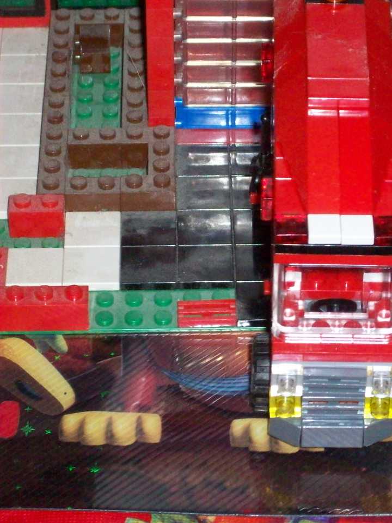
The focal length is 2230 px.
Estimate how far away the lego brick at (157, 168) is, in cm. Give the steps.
Endpoints: (148, 127), (150, 210)
Real size ≈ 2.5 cm
Size in pixels = √((150 - 148)² + (210 - 127)²) = 83 px
Depth = focal length · real size / size in pixels = 2230 · 2.5 / 83 = 67.2 cm
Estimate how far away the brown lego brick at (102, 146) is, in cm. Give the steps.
Endpoints: (66, 148), (148, 148)
Real size ≈ 2.4 cm
Size in pixels = 148 - 66 = 82 px
Depth = focal length · real size / size in pixels = 2230 · 2.4 / 82 = 65.3 cm
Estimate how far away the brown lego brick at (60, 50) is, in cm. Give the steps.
Endpoints: (62, 10), (56, 95)
Real size ≈ 2.7 cm
Size in pixels = √((62 - 56)² + (95 - 10)²) = 85 px
Depth = focal length · real size / size in pixels = 2230 · 2.7 / 85 = 70.8 cm
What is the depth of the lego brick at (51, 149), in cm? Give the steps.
Endpoints: (57, 93), (50, 193)
Real size ≈ 3.0 cm
Size in pixels = √((57 - 50)² + (193 - 93)²) = 100 px
Depth = focal length · real size / size in pixels = 2230 · 3.0 / 100 = 66.9 cm
